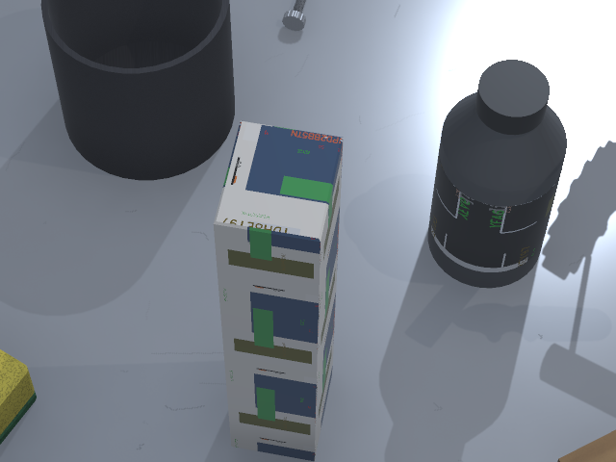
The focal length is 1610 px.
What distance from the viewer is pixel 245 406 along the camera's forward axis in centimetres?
68.2

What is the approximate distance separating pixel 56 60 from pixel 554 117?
0.231m

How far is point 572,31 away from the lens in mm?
847

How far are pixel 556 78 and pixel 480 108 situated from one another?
0.165 metres

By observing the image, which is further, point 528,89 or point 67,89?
point 67,89

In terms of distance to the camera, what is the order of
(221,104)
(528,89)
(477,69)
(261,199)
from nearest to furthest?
(261,199)
(528,89)
(221,104)
(477,69)

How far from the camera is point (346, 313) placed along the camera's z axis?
75.8 centimetres

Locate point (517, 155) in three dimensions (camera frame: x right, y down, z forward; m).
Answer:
(0.089, -0.032, 0.685)

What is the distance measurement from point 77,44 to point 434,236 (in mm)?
205

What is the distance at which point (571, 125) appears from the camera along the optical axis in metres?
0.815

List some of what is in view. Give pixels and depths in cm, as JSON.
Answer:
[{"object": "box", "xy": [278, 285], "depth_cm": 58.7}]

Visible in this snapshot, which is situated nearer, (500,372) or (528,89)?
(528,89)

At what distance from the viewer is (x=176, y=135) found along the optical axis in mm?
769

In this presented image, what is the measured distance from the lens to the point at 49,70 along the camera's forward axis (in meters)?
0.830

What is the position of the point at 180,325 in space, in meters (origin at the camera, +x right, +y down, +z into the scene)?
(-0.060, 0.044, 0.753)

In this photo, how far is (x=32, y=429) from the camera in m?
0.725

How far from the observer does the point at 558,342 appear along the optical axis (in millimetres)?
751

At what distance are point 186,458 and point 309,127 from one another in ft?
0.620
